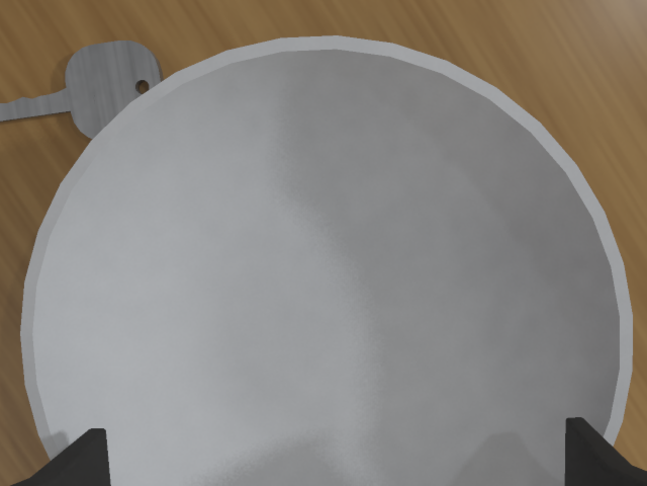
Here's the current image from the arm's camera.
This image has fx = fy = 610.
The depth of pixel (580,106) is 168mm.
Judging by eye, the bowl at (326,280) is 175mm from the camera.
The Euclidean distance from the key at (90,87) to the bowl at (326,280) measures 86mm.
From the viewpoint of this photo, the key at (90,87) is 177mm away.
Pixel (626,206) appears at a camera distance of 170mm.
The camera is separated from pixel (91,199) by 153mm.
Looking through the camera, pixel (143,434) is about 170mm away.
The distance between the lens and pixel (639,397) is 175mm.
